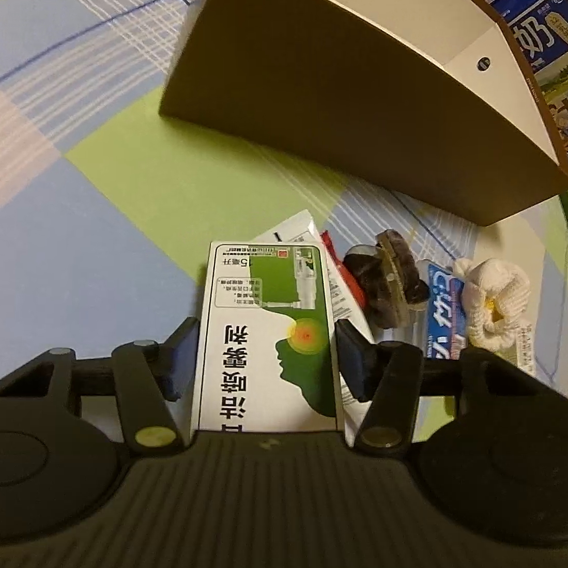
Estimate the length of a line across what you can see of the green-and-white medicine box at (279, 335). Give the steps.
Real size: about 4.7 cm
Edges: (199, 339), (332, 334)
Apparent size = sqrt((332 - 199)^2 + (339 - 334)^2) = 133 px
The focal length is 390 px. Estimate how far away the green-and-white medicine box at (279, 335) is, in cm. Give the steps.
Depth = focal length * real size / apparent size = 390 * 4.7 / 133 = 13.8 cm
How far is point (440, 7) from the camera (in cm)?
36.7
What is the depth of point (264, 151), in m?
0.26
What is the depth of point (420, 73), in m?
0.18
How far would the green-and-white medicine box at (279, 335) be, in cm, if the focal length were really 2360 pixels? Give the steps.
Depth = focal length * real size / apparent size = 2360 * 4.7 / 133 = 83.4 cm
